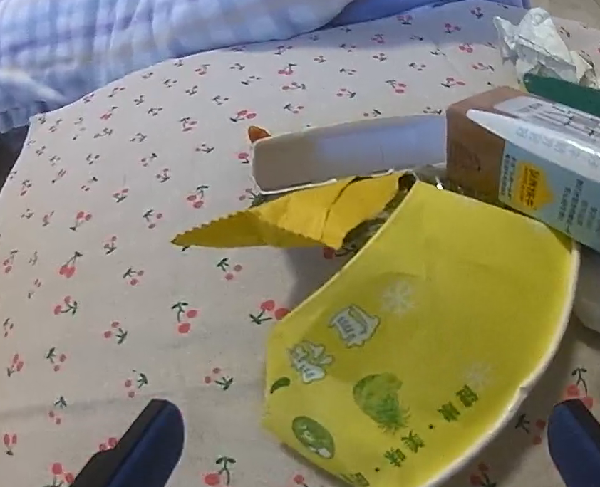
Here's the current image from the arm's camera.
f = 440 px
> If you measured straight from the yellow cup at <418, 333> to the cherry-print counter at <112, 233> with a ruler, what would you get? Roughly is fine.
It comes to 8 inches.
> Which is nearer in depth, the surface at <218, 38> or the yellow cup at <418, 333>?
Pretty sure it's the yellow cup at <418, 333>.
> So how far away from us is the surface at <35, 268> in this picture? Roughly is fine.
Maybe 10 inches.
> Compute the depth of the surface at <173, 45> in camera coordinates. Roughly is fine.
15 inches or so.
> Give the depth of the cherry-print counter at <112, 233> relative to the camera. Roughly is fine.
I'd say 10 inches.
